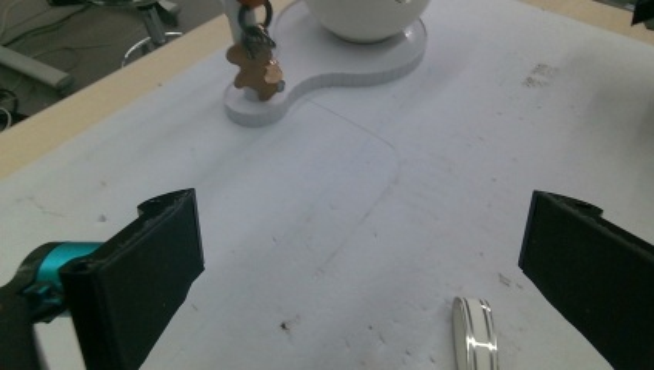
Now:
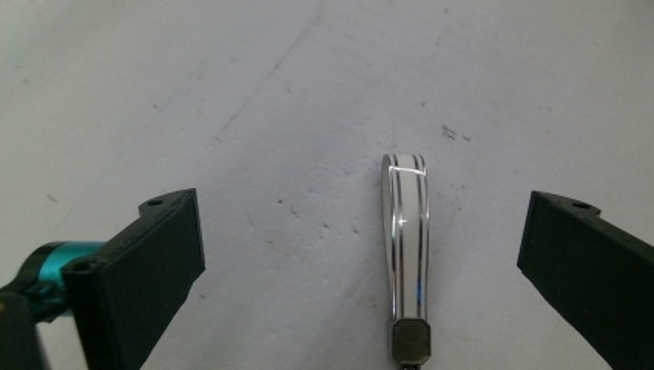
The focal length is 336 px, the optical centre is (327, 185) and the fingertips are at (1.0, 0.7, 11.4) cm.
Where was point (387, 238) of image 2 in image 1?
[460, 366]
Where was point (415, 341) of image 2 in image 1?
out of view
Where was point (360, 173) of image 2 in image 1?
[434, 309]
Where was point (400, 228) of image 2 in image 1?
[473, 351]
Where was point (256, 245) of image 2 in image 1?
[352, 365]
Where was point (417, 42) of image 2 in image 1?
[473, 203]
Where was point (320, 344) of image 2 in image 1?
out of view
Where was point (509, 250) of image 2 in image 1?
out of view
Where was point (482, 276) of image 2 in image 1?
out of view
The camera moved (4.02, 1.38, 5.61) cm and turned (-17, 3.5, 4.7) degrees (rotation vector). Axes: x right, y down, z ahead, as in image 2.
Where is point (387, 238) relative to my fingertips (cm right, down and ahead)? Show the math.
Match in image 1: (460, 366)
Lens distortion: small
With the camera's turn undone = (460, 366) rotated by (17, -3.5, -4.7) degrees = (434, 241)
Parallax in x = 434 - 387 = 47 px
Pixels from centre = 434 - 327 = 107 px
Depth = (focal length · move right - pixels from centre · move ahead) / parallax = (336 · 4.02 - 107 · 5.61) / 47 = (1350.72 - 600.27) / 47 = 750.45 / 47 = 16.0 cm
Right of the camera = (x - centre x) · depth / focal length = (387 - 327) · 16.0 / 336 = 2.9 cm
Down from the camera = (y - centre y) · depth / focal length = (238 - 185) · 16.0 / 336 = 2.5 cm
From the fingertips = (right, down, depth) - fingertips = (2.9, 2.5, 16.0) - (1.0, 0.7, 11.4) = (1.9, 1.8, 4.6) cm
Would the fingertips close on that exact spot? no
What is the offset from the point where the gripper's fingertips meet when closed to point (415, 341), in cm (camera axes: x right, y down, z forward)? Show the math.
Match in image 1: out of view, so can't triangulate
Depth by eye ≈ 13.6 cm
Right of the camera = (x - centre x) · depth / focal length = (415 - 327) · 13.6 / 336 = 3.6 cm
Down from the camera = (y - centre y) · depth / focal length = (341 - 185) · 13.6 / 336 = 6.3 cm
From the fingertips = (right, down, depth) - fingertips = (3.6, 6.3, 13.6) - (1.0, 0.7, 11.4) = (2.6, 5.6, 2.2) cm
Would the fingertips close on that exact spot? no
